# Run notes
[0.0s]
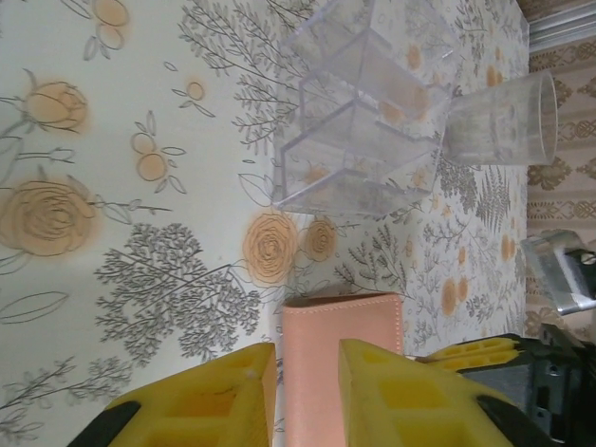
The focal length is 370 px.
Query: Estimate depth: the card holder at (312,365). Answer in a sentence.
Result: Its depth is about 20.2 cm.
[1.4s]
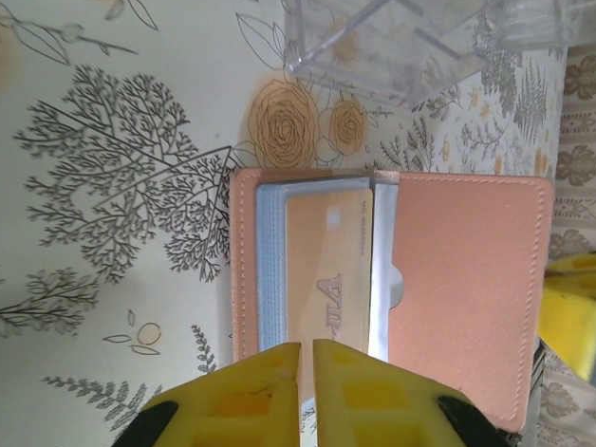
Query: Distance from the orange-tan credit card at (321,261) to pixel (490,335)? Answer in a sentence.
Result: That's roughly 7.7 cm.
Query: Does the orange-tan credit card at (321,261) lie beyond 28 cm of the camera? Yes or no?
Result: no
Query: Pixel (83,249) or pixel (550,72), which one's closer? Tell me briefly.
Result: Looks like pixel (83,249).
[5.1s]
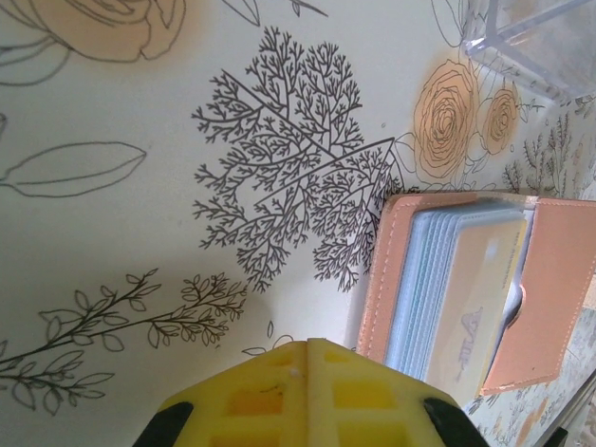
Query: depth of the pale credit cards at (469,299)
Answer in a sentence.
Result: The pale credit cards at (469,299) sit about 12.9 cm away.
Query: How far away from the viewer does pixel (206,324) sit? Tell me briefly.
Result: Looks like 8.5 cm.
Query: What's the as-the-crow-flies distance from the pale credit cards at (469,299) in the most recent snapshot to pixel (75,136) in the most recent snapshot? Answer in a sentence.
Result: I'd say 12.5 cm.
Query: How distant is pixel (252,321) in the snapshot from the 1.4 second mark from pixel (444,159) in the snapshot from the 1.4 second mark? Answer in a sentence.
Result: It comes to 19.9 cm.
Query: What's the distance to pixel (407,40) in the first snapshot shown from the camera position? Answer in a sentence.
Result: I'd estimate 30.9 cm.
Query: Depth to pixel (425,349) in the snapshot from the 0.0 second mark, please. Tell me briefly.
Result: Maybe 34.8 cm.
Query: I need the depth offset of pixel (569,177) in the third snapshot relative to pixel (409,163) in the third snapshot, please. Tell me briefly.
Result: Roughly 11.2 cm farther from the camera.
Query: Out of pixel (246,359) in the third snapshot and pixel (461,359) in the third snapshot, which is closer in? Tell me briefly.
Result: Pixel (246,359) in the third snapshot, I think.
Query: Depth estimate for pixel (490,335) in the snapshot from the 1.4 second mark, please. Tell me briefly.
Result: 14.7 cm or so.
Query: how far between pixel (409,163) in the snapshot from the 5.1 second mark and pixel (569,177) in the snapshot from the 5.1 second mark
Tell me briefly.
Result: Roughly 17.7 cm in a straight line.
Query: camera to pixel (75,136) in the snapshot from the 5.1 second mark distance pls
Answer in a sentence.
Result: I'd estimate 5.9 cm.
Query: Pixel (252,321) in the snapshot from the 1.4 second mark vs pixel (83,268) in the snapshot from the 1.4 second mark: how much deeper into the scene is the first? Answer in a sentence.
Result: I'd say 3.0 cm.
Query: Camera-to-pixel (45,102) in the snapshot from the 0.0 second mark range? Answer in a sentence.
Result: The camera is 12.8 cm from pixel (45,102) in the snapshot from the 0.0 second mark.
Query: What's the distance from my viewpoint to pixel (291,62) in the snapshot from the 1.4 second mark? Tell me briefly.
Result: Somewhere near 14.8 cm.
